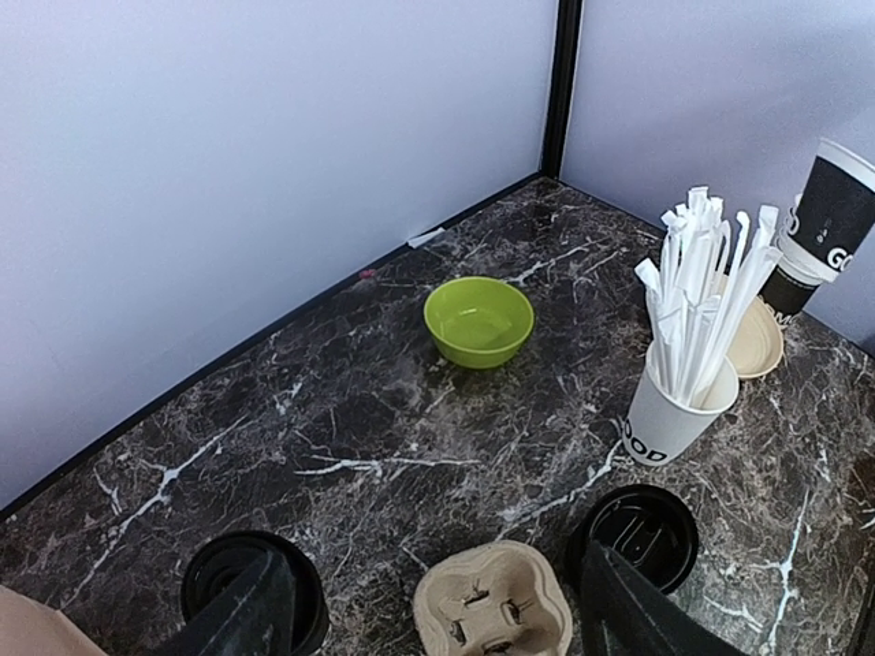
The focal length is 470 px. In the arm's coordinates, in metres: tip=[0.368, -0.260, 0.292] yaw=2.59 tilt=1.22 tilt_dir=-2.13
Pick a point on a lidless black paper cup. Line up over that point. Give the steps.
Lidless black paper cup: pixel (825, 194)
Where the gripper would land: below the image
Gap right in the image ~ 0.341 m
Gap up in the image ~ 0.259 m
Image right, in the arm's axes = (cos(yaw), sin(yaw)) = (cos(2.59), sin(2.59)) = (-0.852, 0.524)
Image up, in the arm's axes = (-sin(yaw), cos(yaw)) = (-0.524, -0.852)
Move = gap right * image right + gap up * image up = 0.341 * (-0.852, 0.524) + 0.259 * (-0.524, -0.852) = (-0.426, -0.042) m
Goal = tip + move = (0.368, -0.260) + (-0.426, -0.042) = (-0.058, -0.302) m
Distance to move = sqrt((-0.426)**2 + (-0.042)**2) = 0.428 m
Already lined up (within 0.02 m)? 0.428 >= 0.02, so no
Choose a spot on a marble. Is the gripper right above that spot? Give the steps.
Marble: pixel (338, 438)
Where the gripper would land: below the image
Gap right in the image ~ -0.092 m
Gap up in the image ~ 0.214 m
Image right, in the arm's axes = (cos(yaw), sin(yaw)) = (cos(2.59), sin(2.59)) = (-0.852, 0.524)
Image up, in the arm's axes = (-sin(yaw), cos(yaw)) = (-0.524, -0.852)
Move = gap right * image right + gap up * image up = -0.092 * (-0.852, 0.524) + 0.214 * (-0.524, -0.852) = (-0.034, -0.231) m
Goal = tip + move = (0.368, -0.260) + (-0.034, -0.231) = (0.334, -0.491) m
Distance to move = sqrt((-0.034)**2 + (-0.231)**2) = 0.233 m
Lined up (within 0.02 m)? 0.233 >= 0.02, so no
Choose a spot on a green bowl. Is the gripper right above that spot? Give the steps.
Green bowl: pixel (479, 317)
Where the gripper would land: below the image
Gap right in the image ~ 0.053 m
Gap up in the image ~ 0.357 m
Image right, in the arm's axes = (cos(yaw), sin(yaw)) = (cos(2.59), sin(2.59)) = (-0.852, 0.524)
Image up, in the arm's axes = (-sin(yaw), cos(yaw)) = (-0.524, -0.852)
Move = gap right * image right + gap up * image up = 0.053 * (-0.852, 0.524) + 0.357 * (-0.524, -0.852) = (-0.232, -0.276) m
Goal = tip + move = (0.368, -0.260) + (-0.232, -0.276) = (0.136, -0.536) m
Distance to move = sqrt((-0.232)**2 + (-0.276)**2) = 0.361 m
Lined up (within 0.02 m)? 0.361 >= 0.02, so no
